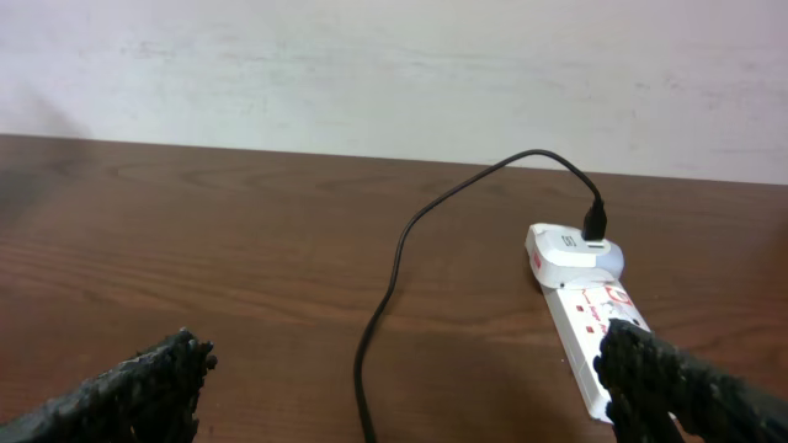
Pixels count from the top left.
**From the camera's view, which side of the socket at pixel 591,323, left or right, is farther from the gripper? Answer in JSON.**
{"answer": "right"}

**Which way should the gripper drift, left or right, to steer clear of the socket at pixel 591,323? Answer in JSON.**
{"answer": "left"}

